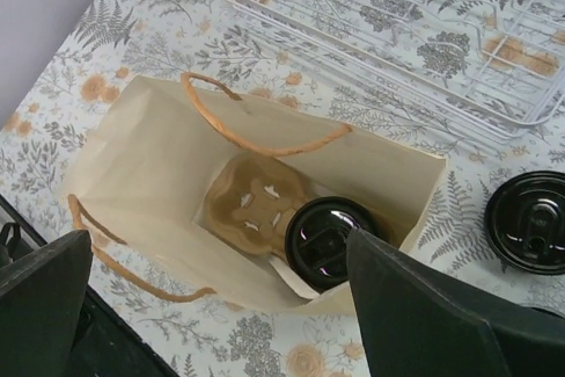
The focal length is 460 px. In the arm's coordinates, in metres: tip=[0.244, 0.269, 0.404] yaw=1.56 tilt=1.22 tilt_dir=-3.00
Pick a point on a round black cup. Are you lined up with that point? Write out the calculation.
Round black cup: at (317, 232)
Where the gripper would land if lowered vertically: (355, 307)
Offset right in the picture ≈ -0.015 m
Offset up in the picture ≈ 0.060 m
Picture right, in the arm's axes = (cos(yaw), sin(yaw)) = (cos(1.56), sin(1.56)) = (0.011, 1.000)
Picture up, in the arm's axes = (-sin(yaw), cos(yaw)) = (-1.000, 0.011)
Move = offset right × picture right + offset up × picture up = -0.015 × (0.011, 1.000) + 0.060 × (-1.000, 0.011) = (-0.060, -0.014) m
New position = tip + move = (0.244, 0.269) + (-0.060, -0.014) = (0.184, 0.255) m
Length of the move = √((-0.060)² + (-0.014)²) = 0.062 m
Lined up (within 0.02 m)? 0.062 ≥ 0.02, so no
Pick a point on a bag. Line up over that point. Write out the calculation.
Bag: at (142, 172)
Where the gripper would land if lowered vertically: (355, 307)
Offset right in the picture ≈ -0.146 m
Offset up in the picture ≈ 0.104 m
Picture right, in the arm's axes = (cos(yaw), sin(yaw)) = (cos(1.56), sin(1.56)) = (0.011, 1.000)
Picture up, in the arm's axes = (-sin(yaw), cos(yaw)) = (-1.000, 0.011)
Move = offset right × picture right + offset up × picture up = -0.146 × (0.011, 1.000) + 0.104 × (-1.000, 0.011) = (-0.106, -0.145) m
New position = tip + move = (0.244, 0.269) + (-0.106, -0.145) = (0.138, 0.124) m
Length of the move = √((-0.106)² + (-0.145)²) = 0.180 m
Already lined up (within 0.02 m)? 0.180 ≥ 0.02, so no
